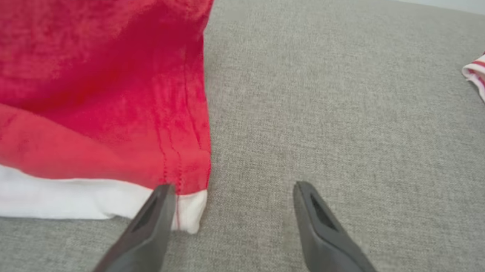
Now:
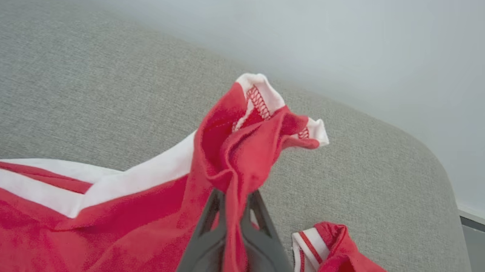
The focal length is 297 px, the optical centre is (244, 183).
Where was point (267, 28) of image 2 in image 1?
out of view
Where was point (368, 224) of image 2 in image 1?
out of view
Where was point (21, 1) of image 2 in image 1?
out of view
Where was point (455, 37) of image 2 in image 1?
out of view
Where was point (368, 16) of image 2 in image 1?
out of view
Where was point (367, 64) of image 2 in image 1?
out of view
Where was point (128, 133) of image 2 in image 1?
[275, 16]
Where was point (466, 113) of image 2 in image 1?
out of view
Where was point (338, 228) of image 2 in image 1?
out of view
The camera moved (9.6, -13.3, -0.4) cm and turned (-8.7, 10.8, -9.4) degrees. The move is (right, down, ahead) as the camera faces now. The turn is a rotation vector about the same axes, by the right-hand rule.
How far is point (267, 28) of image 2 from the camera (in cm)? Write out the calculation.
In image 1: out of view, so can't triangulate
Depth by eye ≈ 42.9 cm
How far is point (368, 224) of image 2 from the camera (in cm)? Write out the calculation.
In image 1: out of view, so can't triangulate
Depth by eye ≈ 27.1 cm
